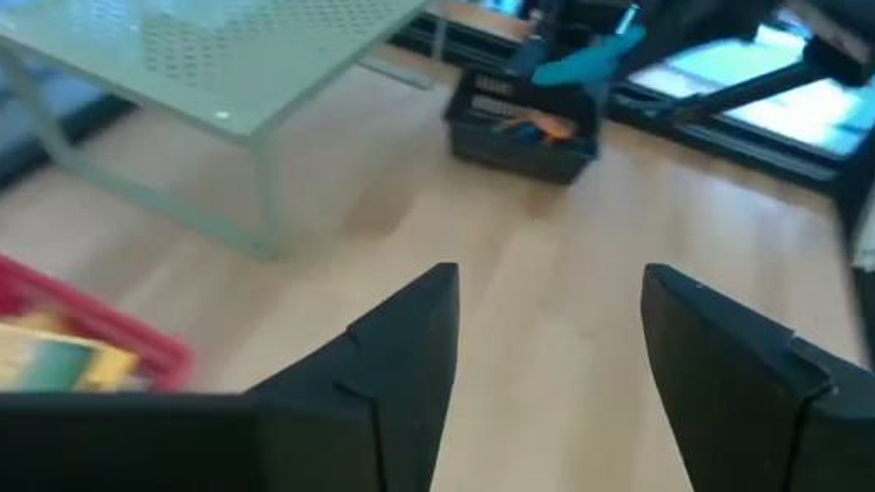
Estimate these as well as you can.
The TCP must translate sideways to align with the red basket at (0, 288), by 31.6 centimeters to the left.
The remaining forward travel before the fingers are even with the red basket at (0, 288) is 19.4 centimeters.
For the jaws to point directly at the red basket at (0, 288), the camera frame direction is down.
